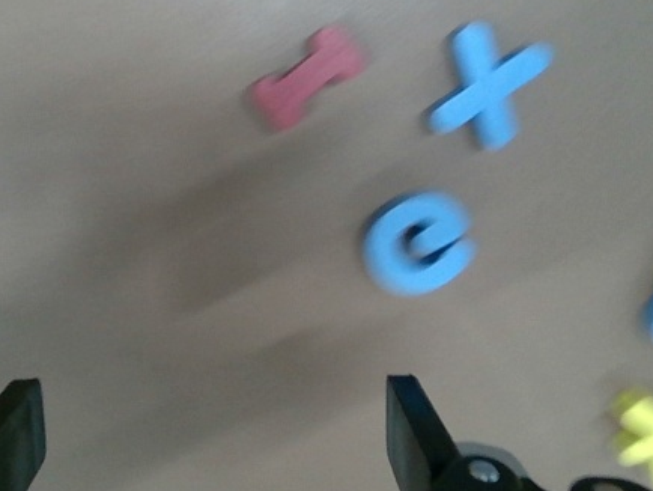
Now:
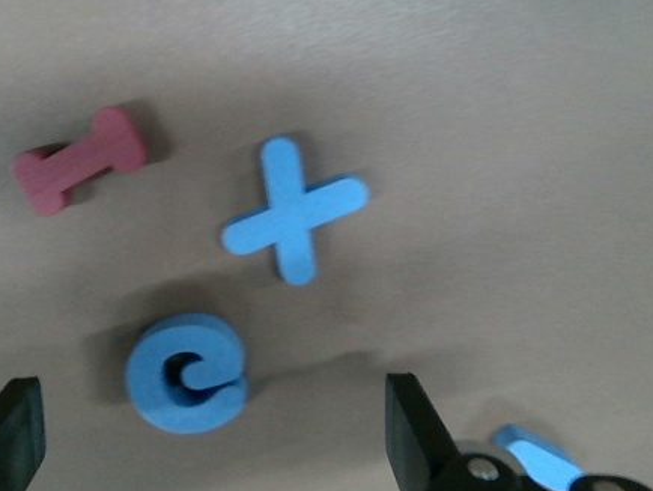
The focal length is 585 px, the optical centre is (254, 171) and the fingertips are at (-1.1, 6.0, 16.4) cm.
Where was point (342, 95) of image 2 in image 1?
out of view
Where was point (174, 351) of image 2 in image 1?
[409, 221]
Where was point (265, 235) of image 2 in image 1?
[468, 109]
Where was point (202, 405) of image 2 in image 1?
[436, 264]
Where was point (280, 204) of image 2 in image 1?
[477, 80]
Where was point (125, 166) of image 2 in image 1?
[348, 73]
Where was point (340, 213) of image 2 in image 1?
[534, 74]
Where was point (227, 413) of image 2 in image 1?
[458, 265]
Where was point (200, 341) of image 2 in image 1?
[428, 210]
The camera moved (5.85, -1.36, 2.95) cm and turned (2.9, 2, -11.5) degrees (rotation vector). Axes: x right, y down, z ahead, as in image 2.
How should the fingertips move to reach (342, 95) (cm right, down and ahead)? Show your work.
Same point in image 1: out of view, so can't triangulate
Depth by eye: about 15.0 cm
Right of the camera = (x - centre x) * depth / focal length = (342 - 254) * 15.0 / 585 = 2.3 cm
Down from the camera = (y - centre y) * depth / focal length = (95 - 171) * 15.0 / 585 = -1.9 cm
Offset = (right, down, depth) - fingertips = (2.3, -1.9, 15.0) - (-1.1, 6.0, 16.4) = (3.4, -7.9, -1.4) cm
If I closed now, would that point be between the fingertips? no
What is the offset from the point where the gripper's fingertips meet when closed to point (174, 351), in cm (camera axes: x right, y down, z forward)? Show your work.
Same point in image 1: (409, 221)
Lens distortion: small
Corrected for the turn = (409, 221) rotated by (-2.9, -2, 11.5) degrees = (372, 278)
Parallax in x = 372 - 174 = 198 px
Pixels from centre = 372 - 254 = 118 px
Depth = (focal length * move right - pixels from centre * move ahead) / parallax = (585 * 5.85 - 118 * 2.95) / 198 = (3422.25 - 348.1) / 198 = 3074.15 / 198 = 15.5 cm
Right of the camera = (x - centre x) * depth / focal length = (174 - 254) * 15.5 / 585 = -2.1 cm
Down from the camera = (y - centre y) * depth / focal length = (351 - 171) * 15.5 / 585 = 4.8 cm
Offset = (right, down, depth) - fingertips = (-2.1, 4.8, 15.5) - (-1.1, 6.0, 16.4) = (-1.0, -1.2, -0.9) cm
If I closed now, would that point be between the fingertips? maybe
